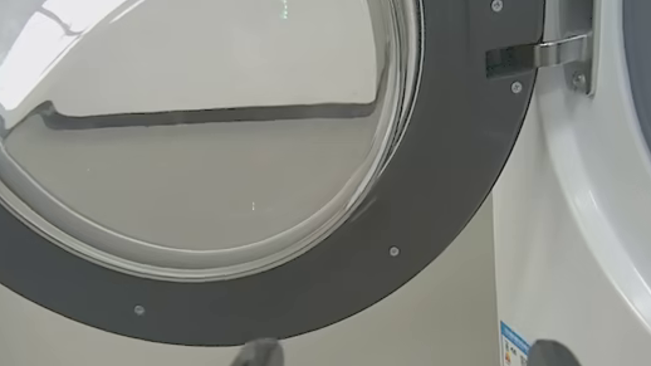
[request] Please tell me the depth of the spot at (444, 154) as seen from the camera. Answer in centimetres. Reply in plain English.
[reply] In camera coordinates, the spot at (444, 154) has a depth of 42.6 cm.
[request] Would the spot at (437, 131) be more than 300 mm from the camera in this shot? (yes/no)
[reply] yes
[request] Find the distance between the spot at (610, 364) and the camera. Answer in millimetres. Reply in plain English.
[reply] The estimated depth of the spot at (610, 364) from the camera is 443 mm.
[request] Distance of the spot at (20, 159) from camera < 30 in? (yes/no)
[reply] yes
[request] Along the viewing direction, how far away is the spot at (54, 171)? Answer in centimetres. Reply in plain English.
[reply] The camera is separated from the spot at (54, 171) by 36.4 cm.
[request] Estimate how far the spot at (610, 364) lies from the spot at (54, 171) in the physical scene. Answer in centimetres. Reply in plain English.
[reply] The segment joining the spot at (54, 171) and the spot at (610, 364) has a length of 40.7 cm.
